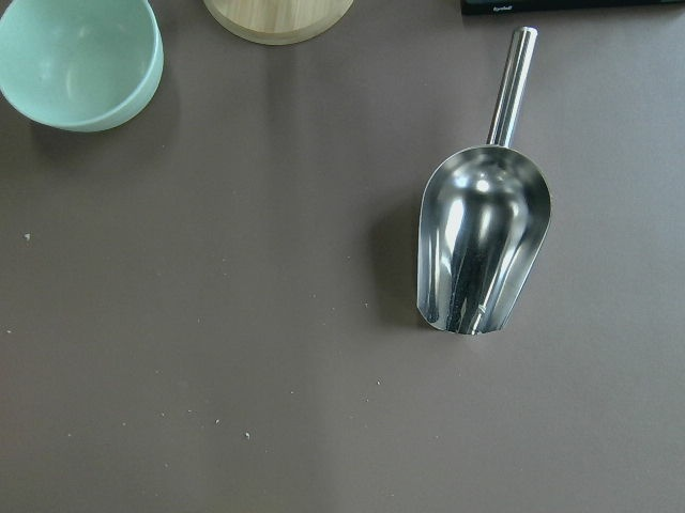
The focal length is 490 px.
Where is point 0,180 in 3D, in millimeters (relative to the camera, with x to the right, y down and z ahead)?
(-302, -66, 434)

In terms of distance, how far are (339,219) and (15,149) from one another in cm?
29.5

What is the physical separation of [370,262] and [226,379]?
15.2 centimetres

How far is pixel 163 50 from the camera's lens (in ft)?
1.451

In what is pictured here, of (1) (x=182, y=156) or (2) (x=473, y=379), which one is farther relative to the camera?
(1) (x=182, y=156)

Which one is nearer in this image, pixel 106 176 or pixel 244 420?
pixel 244 420

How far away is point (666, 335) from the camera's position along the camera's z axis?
1.280 feet

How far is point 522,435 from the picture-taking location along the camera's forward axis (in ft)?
1.266

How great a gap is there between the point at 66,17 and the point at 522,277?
43.2cm

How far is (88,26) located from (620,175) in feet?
1.534

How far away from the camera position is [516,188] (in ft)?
1.236

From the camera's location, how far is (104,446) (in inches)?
15.74

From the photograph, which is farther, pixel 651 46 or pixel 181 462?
pixel 651 46

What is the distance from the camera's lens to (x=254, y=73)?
436 mm

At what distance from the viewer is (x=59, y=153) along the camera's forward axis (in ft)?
1.425

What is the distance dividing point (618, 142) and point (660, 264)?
10.6 cm

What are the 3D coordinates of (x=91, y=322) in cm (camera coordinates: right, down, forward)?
(-21.1, 5.6, 41.4)

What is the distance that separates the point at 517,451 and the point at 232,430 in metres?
0.225

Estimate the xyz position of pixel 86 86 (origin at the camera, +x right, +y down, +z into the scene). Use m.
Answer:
(-0.224, -0.147, 0.429)

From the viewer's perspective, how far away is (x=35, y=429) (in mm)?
404

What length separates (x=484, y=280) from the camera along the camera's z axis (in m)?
0.384
